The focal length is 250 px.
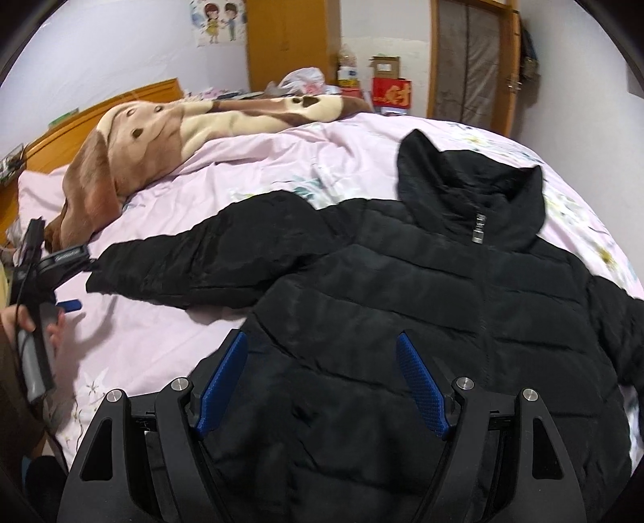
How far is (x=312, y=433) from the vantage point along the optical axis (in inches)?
5.62

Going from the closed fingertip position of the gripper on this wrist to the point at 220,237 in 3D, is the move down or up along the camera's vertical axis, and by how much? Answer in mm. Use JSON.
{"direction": "up", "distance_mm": 77}

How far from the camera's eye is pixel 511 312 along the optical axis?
0.667 feet

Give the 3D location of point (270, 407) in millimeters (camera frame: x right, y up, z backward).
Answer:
(-35, -99, -156)

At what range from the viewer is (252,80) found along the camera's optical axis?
180.4cm

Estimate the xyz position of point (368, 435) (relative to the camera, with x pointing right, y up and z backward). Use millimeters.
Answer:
(33, -112, -137)

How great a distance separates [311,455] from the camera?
0.13m

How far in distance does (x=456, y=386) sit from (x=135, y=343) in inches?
12.58

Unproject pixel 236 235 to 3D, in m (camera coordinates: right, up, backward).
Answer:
(-0.099, 0.042, -0.282)

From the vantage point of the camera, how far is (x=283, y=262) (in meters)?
0.26

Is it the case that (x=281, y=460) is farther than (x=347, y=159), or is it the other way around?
(x=347, y=159)

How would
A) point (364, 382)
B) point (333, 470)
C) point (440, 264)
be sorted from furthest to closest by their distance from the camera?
point (440, 264), point (364, 382), point (333, 470)

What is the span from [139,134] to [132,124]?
5.8 cm

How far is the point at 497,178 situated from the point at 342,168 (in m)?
0.33

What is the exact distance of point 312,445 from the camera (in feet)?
0.45

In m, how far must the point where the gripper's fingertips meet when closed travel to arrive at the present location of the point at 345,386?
0.07

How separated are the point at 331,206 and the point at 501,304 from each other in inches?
10.14

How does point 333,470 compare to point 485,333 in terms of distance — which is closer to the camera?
point 333,470

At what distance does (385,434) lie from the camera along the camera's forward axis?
136 millimetres

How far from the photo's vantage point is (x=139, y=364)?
207 mm

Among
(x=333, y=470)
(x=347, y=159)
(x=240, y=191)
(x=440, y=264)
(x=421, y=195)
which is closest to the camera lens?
(x=333, y=470)

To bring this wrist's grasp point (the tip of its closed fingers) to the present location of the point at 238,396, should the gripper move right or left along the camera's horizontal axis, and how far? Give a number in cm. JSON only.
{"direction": "left", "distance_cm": 6.1}

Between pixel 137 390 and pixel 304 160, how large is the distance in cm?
54.3

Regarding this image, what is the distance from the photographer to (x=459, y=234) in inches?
11.55

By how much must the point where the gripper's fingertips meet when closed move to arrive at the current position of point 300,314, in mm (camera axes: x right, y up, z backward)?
(-18, -4, -91)

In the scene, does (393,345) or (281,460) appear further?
(393,345)

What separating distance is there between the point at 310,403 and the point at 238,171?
0.54 m
